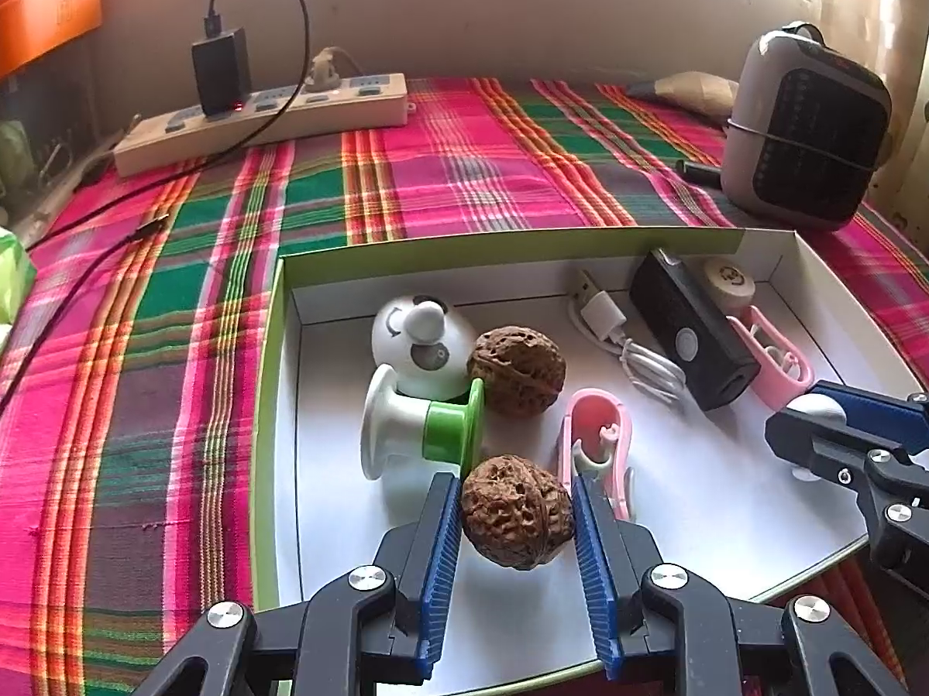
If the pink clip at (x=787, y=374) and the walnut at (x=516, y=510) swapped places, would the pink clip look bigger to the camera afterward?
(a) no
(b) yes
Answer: b
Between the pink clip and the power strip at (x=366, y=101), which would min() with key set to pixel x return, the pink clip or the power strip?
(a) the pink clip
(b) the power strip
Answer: b
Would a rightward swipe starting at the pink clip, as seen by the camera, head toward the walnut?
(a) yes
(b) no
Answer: b
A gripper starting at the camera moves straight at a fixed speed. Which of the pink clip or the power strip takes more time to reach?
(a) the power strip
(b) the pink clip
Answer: a
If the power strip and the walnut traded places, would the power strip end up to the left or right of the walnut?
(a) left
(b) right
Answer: b
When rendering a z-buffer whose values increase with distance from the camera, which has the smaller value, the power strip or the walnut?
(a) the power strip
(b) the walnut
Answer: b
